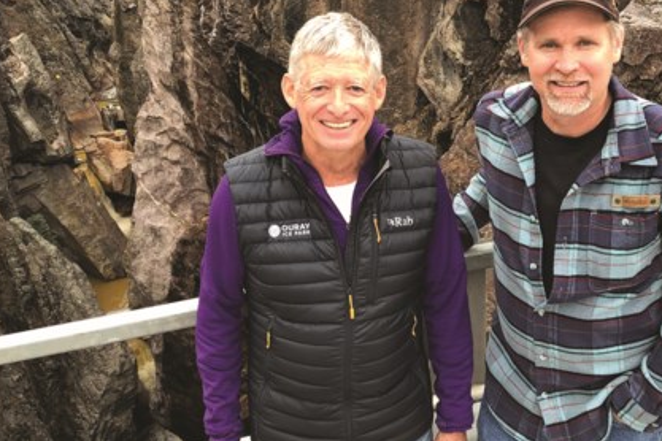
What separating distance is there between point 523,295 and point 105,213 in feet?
76.0

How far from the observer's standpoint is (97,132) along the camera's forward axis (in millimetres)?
27784

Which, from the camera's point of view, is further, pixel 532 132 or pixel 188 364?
pixel 188 364

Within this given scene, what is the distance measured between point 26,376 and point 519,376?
14.7m

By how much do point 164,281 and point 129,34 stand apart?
546 inches

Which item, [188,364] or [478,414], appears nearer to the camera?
[478,414]

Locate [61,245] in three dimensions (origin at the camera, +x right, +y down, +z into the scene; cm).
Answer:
(-783, 68, 2180)

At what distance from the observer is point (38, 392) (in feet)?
50.6

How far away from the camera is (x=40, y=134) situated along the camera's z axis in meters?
20.2

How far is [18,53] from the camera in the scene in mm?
21415

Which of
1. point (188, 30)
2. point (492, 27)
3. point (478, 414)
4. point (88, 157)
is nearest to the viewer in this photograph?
point (478, 414)

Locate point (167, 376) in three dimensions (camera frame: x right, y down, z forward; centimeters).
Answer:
(-374, 354, 1749)

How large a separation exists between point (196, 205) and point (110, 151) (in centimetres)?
1194

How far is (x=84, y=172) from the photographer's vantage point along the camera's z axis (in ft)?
87.1

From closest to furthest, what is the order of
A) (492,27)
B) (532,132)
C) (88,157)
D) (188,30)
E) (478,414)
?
(532,132), (478,414), (492,27), (188,30), (88,157)

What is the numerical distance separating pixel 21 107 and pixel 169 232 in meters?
6.19

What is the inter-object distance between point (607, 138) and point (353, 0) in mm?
15004

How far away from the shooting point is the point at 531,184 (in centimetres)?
166

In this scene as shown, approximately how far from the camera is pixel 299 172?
1.65 m

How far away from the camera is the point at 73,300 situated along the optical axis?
56.3ft

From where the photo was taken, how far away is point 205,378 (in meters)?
1.77

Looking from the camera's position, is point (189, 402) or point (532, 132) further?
point (189, 402)

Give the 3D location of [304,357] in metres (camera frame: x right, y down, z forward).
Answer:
(-0.06, 0.31, 1.72)
